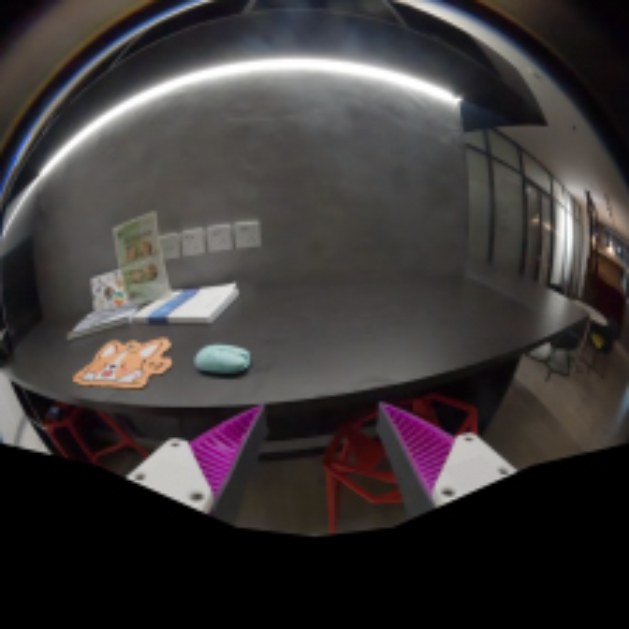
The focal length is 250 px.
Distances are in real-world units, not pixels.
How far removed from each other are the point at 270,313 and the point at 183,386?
32.6 cm

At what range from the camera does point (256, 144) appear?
69.2cm

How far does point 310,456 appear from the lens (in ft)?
4.129

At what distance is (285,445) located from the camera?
4.121ft

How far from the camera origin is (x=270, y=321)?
599mm

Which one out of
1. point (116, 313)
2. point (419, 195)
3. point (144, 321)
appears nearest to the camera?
point (144, 321)

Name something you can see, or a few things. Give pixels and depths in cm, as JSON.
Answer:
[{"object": "orange mouse mat", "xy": [124, 363], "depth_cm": 40.5}, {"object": "standing green-and-white card", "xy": [141, 259], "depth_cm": 69.9}, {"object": "dark round table", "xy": [366, 352], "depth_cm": 45.5}, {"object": "teal mouse", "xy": [223, 360], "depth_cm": 39.3}]

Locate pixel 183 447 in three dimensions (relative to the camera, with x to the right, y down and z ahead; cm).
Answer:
(-6.0, 6.1, 8.8)

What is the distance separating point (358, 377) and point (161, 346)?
0.434 metres

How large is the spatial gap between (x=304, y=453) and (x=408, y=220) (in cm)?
130.5

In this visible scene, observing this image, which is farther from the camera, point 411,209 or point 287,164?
point 411,209

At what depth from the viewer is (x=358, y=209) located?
84.0 centimetres

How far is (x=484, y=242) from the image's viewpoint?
2510mm

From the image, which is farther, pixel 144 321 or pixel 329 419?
pixel 329 419

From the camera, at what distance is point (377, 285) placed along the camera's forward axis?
0.851 m

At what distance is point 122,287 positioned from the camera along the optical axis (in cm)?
75.4

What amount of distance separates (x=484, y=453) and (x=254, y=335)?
50.6 centimetres

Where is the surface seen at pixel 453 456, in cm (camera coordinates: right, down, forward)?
(5.9, 6.0, 7.8)
